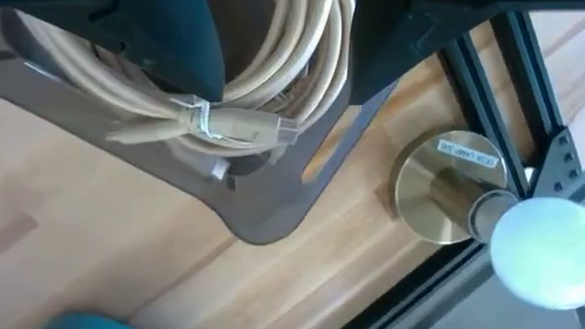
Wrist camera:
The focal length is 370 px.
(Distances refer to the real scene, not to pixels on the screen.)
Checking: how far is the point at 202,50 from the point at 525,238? 20.2 cm.
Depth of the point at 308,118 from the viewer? 19.6 cm.
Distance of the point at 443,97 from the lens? 29.5 cm.
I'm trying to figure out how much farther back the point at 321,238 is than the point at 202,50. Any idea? 23.0 cm.
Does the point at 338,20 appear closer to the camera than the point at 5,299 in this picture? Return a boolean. True
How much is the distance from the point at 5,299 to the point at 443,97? 36.5 cm.
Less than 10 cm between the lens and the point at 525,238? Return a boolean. False
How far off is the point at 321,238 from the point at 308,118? 15.3 cm.
